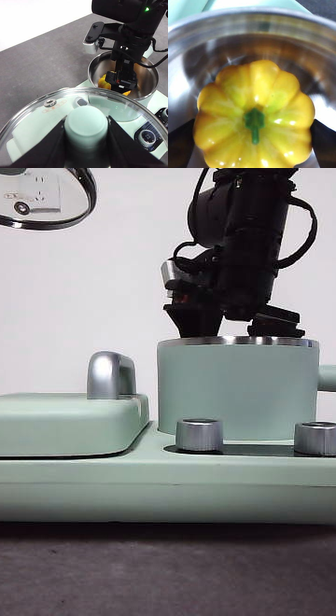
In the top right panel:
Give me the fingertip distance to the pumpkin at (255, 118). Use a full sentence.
From the fingertips, the distance to the pumpkin at (255, 118) comes to 2.1 centimetres.
